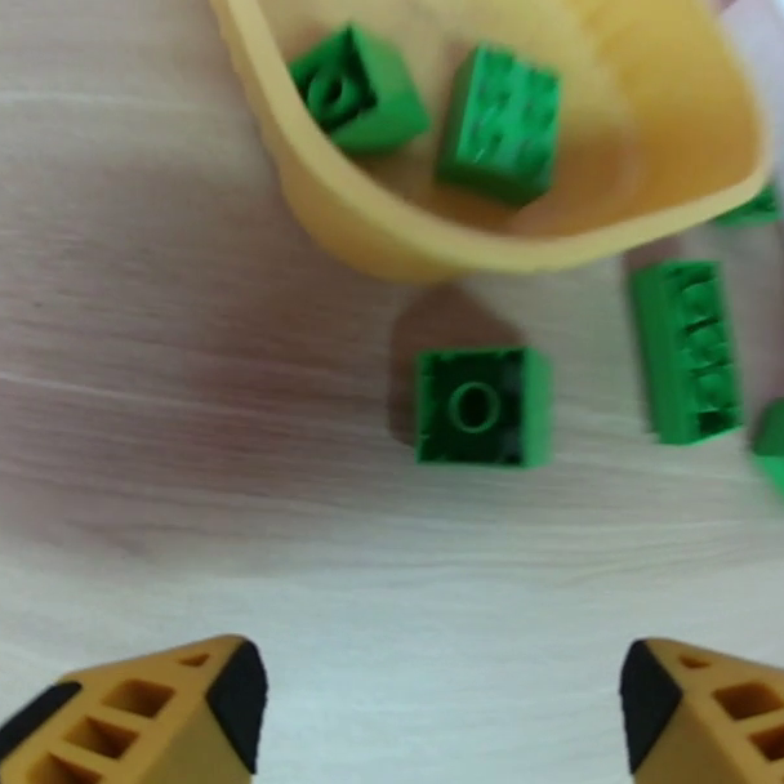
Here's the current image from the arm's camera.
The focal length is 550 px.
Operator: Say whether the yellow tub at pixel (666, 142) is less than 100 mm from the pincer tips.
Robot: Nope.
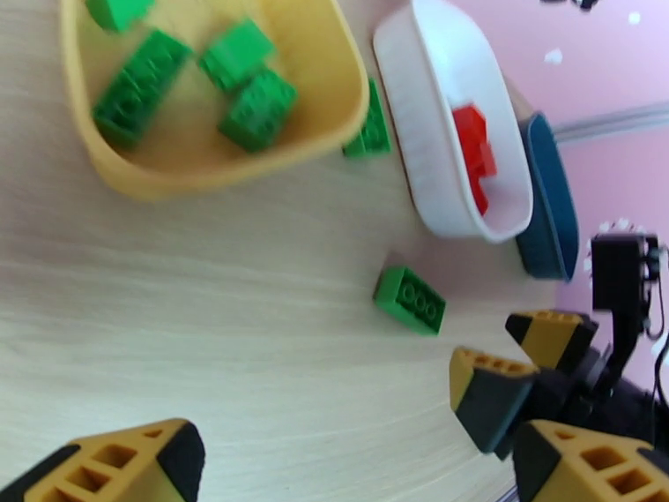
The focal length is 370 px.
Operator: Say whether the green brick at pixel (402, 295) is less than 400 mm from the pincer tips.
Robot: Yep.
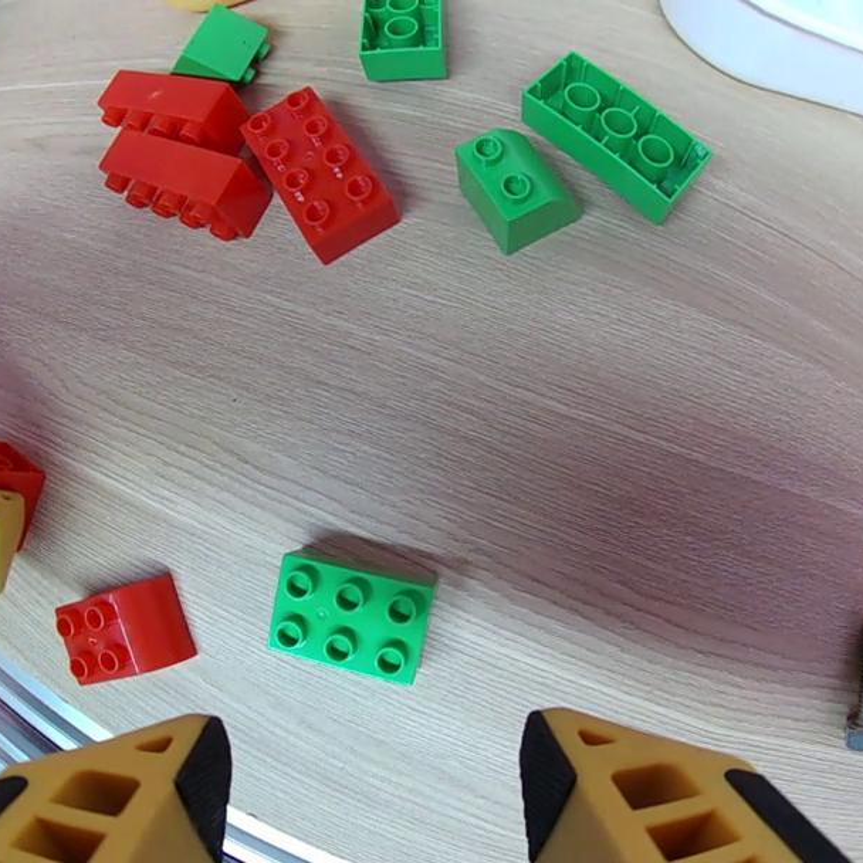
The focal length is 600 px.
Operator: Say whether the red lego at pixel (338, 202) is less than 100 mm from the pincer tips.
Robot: Nope.
